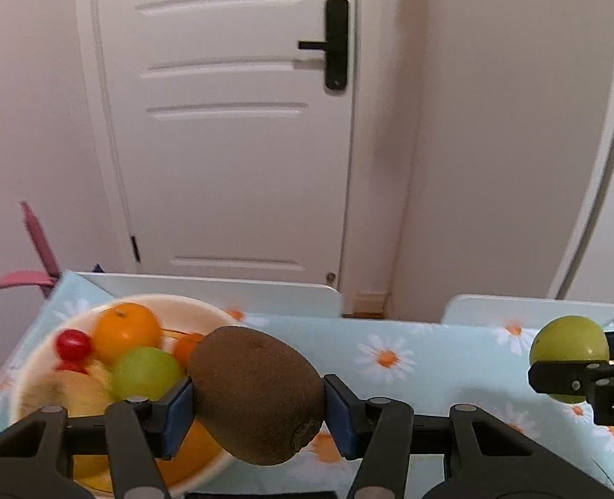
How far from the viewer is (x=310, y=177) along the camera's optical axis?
121.6 cm

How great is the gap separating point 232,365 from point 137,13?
1188mm

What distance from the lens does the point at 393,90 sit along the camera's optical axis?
1055 mm

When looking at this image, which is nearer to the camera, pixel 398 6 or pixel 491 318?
pixel 491 318

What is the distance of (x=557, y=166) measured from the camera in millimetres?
422

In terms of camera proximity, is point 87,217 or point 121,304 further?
point 87,217

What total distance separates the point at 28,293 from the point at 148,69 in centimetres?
73.4

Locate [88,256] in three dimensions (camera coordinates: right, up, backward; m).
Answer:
(-0.711, -0.008, -1.136)

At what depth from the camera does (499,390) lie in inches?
11.89

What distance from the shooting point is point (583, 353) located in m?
0.174

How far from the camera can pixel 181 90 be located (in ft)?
3.503

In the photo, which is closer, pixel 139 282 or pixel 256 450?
pixel 256 450

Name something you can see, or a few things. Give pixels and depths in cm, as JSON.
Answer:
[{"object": "tabletop", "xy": [422, 378], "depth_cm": 31.2}, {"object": "kiwi", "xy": [257, 396], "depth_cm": 12.0}]

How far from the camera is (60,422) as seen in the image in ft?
0.243

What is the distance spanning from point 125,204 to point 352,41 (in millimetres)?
923

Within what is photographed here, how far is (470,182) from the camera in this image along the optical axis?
0.722 m

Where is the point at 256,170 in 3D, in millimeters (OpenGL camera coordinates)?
(-156, 251, -1208)

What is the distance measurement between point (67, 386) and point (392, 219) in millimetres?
1192
